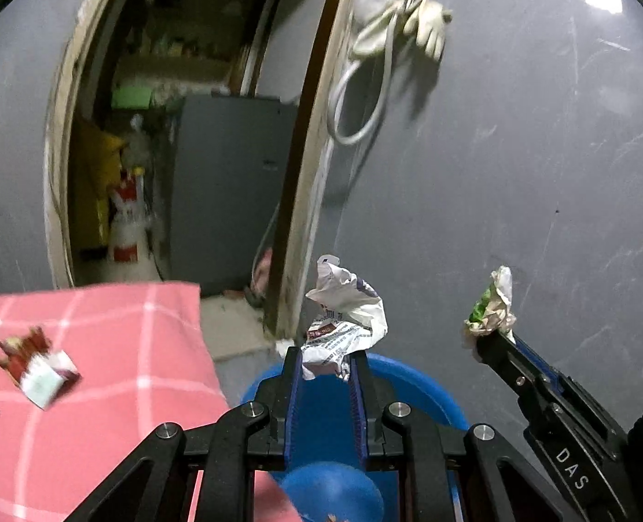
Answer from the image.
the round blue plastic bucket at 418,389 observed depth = 34.2 centimetres.
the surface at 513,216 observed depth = 47.8 centimetres.
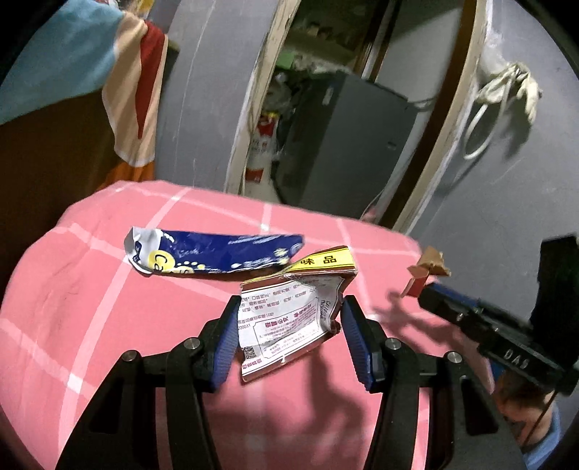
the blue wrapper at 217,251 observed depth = 17.0 centimetres.
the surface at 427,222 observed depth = 86.1 centimetres.
